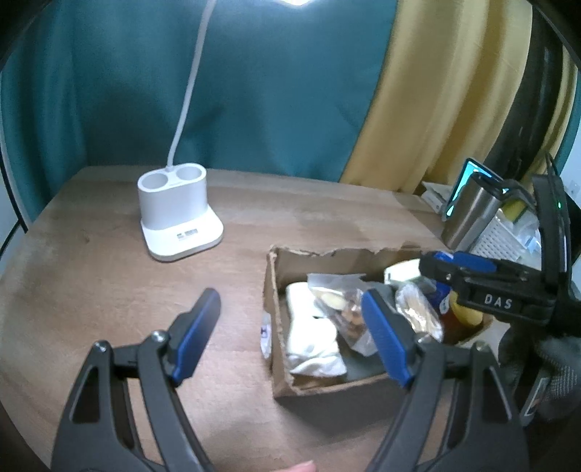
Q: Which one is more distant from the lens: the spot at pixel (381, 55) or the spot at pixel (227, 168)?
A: spot at pixel (227, 168)
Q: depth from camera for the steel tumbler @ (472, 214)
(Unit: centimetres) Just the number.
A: 31.4
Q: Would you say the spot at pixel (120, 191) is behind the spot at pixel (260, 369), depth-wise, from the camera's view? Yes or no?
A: yes
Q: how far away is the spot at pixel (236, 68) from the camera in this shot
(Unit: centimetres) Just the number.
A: 27.5
